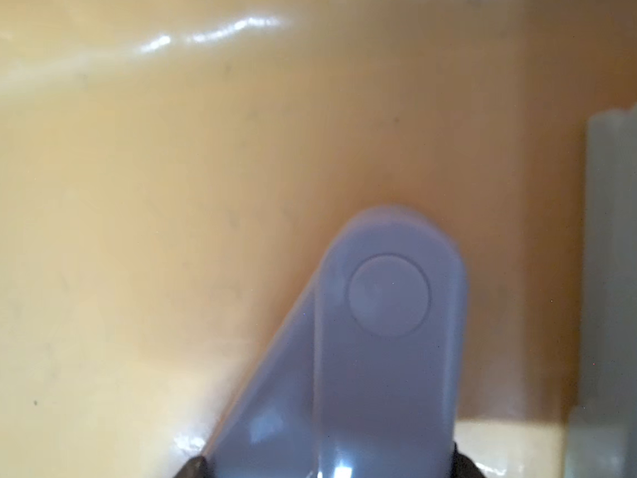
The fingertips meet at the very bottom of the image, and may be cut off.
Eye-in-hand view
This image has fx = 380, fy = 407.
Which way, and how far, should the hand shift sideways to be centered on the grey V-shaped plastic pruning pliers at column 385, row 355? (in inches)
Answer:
right: 0.4 inches
